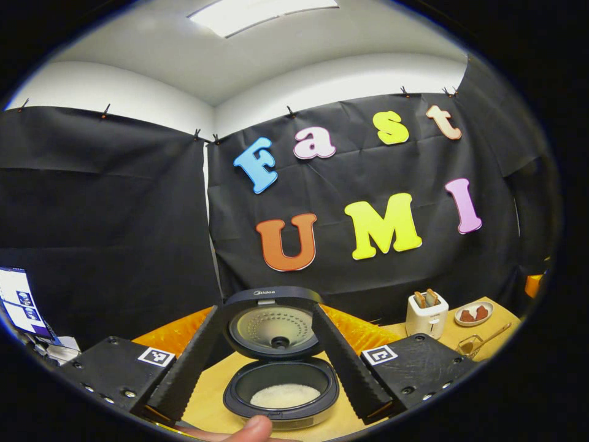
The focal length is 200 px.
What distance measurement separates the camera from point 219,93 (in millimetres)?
1632

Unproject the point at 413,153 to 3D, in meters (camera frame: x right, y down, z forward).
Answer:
(0.601, -0.375, 0.791)

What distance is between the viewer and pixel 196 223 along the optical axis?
100.3 centimetres

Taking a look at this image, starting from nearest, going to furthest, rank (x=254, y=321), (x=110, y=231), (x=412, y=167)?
(x=254, y=321)
(x=110, y=231)
(x=412, y=167)

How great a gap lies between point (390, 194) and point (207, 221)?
1.01 m

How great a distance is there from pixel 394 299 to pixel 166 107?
88.60 inches

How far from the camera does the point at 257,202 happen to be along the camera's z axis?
3.387 ft

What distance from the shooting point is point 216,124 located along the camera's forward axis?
1679mm

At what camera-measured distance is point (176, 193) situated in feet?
2.97

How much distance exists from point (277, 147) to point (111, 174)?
898 mm

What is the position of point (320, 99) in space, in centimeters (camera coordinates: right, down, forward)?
(22.5, -100.4, 117.7)

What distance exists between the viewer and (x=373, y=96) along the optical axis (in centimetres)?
90.6

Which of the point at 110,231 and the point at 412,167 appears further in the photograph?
the point at 412,167

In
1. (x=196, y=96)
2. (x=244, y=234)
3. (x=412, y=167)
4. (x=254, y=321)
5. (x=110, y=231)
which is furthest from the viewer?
(x=196, y=96)

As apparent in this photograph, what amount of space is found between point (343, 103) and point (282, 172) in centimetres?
65.9

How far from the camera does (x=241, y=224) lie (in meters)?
1.04

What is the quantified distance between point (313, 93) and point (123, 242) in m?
1.65

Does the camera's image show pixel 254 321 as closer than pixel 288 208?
Yes

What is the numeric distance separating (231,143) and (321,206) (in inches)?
31.01

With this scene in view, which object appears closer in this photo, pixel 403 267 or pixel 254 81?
pixel 403 267

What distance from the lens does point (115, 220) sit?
1.895ft

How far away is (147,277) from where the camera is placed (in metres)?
0.68

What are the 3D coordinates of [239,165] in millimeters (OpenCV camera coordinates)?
(-322, -381, 1099)
